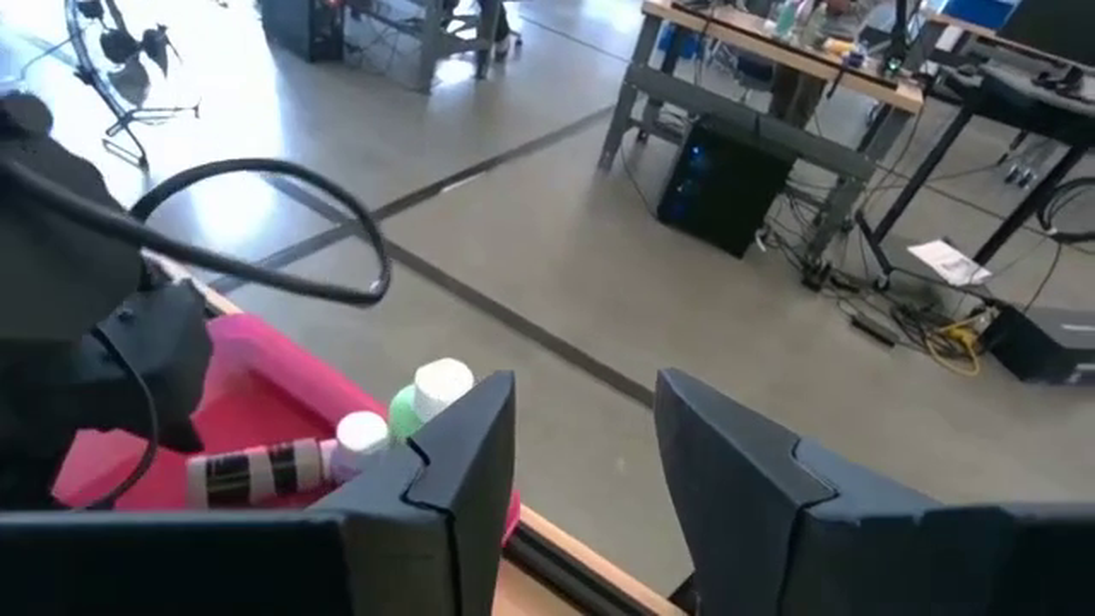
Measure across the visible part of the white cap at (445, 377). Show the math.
Actual span ≈ 2.9 cm
Endpoints: (414, 402), (463, 364)
Apparent span = sqrt((463 - 414)^2 + (402 - 364)^2) = 62 px
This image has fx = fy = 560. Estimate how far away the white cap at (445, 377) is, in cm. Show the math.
Depth = focal length * actual span / apparent span = 560 * 2.9 / 62 = 26.2 cm
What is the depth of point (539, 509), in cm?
136.9
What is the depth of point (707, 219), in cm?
258.4
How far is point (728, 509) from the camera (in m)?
0.080
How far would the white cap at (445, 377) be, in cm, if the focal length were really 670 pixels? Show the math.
Depth = focal length * actual span / apparent span = 670 * 2.9 / 62 = 31.3 cm
